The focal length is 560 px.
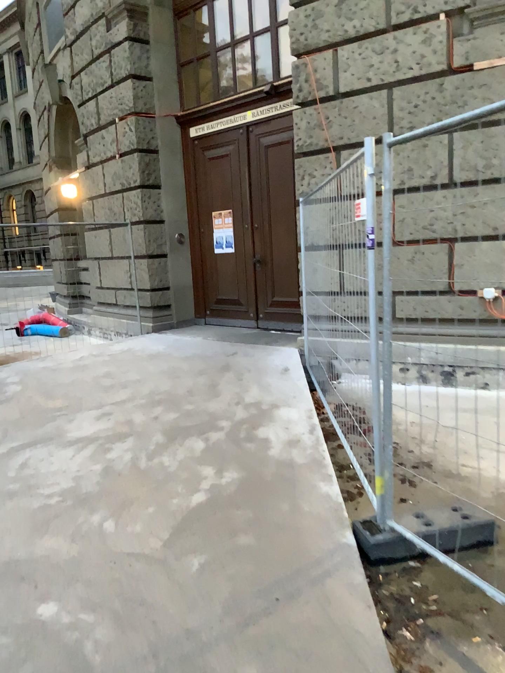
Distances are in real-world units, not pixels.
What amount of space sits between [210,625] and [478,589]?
1.13 meters

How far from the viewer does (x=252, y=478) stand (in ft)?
11.0

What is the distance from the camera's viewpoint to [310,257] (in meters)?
3.85

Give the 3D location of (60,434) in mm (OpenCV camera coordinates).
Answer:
(-1449, 795, 4238)

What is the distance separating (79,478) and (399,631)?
2120mm

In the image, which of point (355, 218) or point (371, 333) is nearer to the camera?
point (371, 333)

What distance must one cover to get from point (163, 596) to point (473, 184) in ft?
6.73

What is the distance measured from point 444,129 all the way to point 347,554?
6.17 feet

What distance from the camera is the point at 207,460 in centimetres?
364

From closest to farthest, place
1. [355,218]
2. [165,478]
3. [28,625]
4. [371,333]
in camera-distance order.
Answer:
[28,625]
[371,333]
[355,218]
[165,478]

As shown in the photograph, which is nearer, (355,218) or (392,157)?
(392,157)

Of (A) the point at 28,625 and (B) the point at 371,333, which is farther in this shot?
(B) the point at 371,333

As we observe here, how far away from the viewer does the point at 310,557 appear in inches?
101

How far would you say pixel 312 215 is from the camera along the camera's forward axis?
3645 millimetres

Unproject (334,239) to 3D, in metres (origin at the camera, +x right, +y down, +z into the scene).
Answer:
(0.51, -0.55, 3.44)

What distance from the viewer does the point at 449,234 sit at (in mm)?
2180

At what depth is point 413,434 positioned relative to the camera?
3994mm

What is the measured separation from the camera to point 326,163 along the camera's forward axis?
3268 mm

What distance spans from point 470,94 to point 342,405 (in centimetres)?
215

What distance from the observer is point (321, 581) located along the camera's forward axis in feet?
7.84

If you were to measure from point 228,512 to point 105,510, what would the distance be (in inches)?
27.3

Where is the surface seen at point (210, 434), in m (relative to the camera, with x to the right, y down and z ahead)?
(-0.30, 0.77, 4.08)

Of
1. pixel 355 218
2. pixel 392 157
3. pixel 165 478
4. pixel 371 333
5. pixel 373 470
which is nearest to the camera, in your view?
pixel 392 157
